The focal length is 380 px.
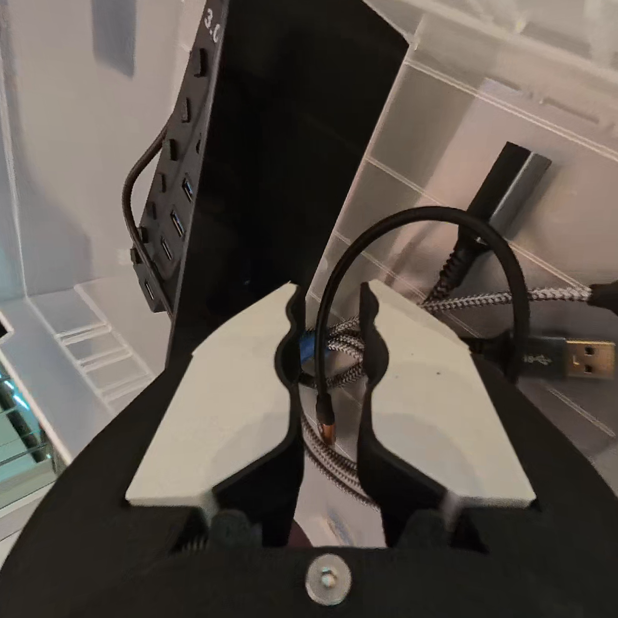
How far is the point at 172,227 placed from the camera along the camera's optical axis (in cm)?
19.9

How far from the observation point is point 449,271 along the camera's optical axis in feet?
0.423

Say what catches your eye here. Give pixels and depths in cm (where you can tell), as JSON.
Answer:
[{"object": "clear plastic bin", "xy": [563, 73]}, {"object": "long black multi-port hub", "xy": [179, 180], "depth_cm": 18.2}]

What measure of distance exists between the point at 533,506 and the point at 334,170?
12.2cm

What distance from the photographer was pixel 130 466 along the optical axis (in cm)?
6.9

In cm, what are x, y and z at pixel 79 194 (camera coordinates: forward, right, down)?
(22.3, -12.8, -6.5)

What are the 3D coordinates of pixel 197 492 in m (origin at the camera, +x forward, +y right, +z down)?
(0.064, -0.018, 0.031)

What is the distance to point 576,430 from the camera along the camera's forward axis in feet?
0.410

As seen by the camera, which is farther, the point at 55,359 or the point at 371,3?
the point at 55,359

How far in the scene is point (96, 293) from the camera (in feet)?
0.830

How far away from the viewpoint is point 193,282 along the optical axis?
4.91 inches

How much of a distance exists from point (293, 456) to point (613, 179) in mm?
116

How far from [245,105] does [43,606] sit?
0.345 feet

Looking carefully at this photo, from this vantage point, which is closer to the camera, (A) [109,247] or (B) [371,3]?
(B) [371,3]

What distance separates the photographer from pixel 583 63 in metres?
0.069

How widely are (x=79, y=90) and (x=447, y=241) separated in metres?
0.192

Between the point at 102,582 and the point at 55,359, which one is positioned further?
the point at 55,359

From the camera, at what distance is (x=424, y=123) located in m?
0.134
